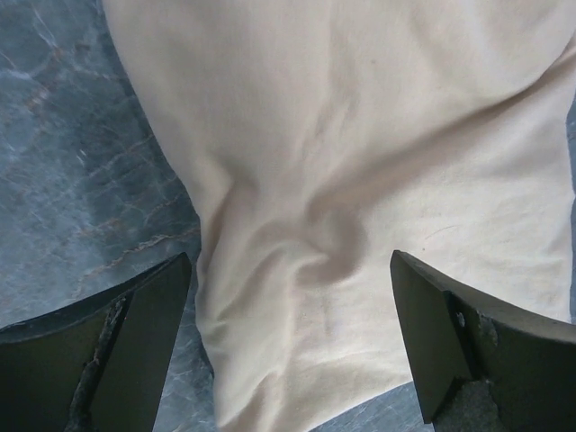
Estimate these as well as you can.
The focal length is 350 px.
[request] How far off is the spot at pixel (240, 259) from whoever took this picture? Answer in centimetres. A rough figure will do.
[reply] 15 centimetres
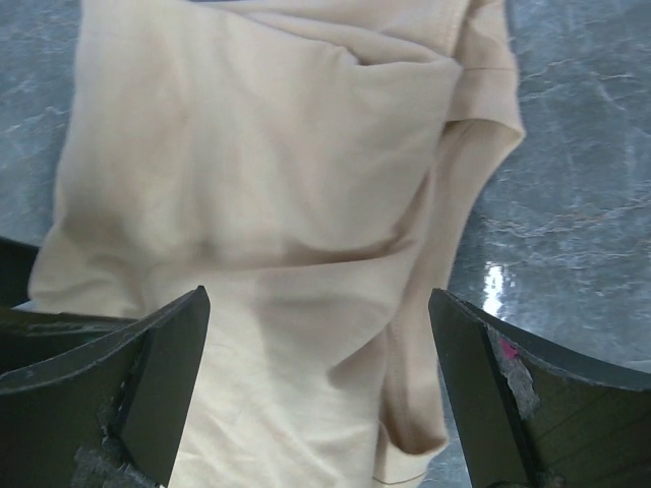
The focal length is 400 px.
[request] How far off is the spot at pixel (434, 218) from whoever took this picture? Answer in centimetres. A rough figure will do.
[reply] 20 centimetres
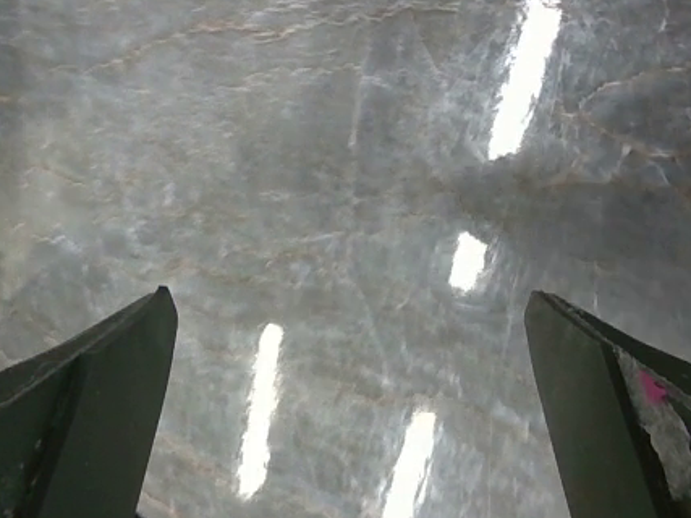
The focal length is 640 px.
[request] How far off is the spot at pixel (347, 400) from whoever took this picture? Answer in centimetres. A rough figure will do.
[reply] 22 centimetres
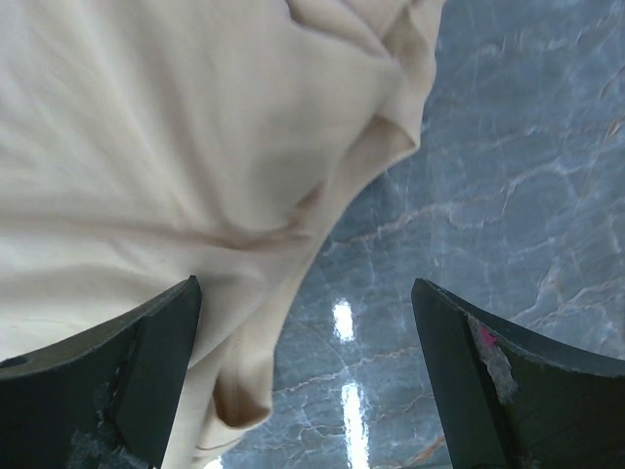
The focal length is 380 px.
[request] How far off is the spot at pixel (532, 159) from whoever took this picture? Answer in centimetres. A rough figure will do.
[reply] 18 centimetres
